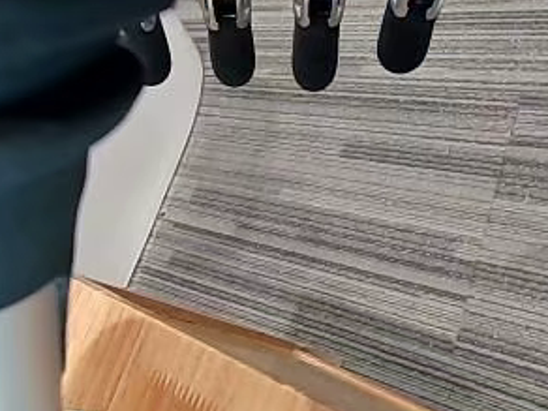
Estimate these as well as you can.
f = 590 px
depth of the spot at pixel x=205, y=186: 822 mm
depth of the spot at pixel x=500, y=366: 563 mm
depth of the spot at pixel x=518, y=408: 545 mm
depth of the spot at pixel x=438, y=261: 628 mm
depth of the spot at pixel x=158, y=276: 806 mm
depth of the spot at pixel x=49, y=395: 71 mm
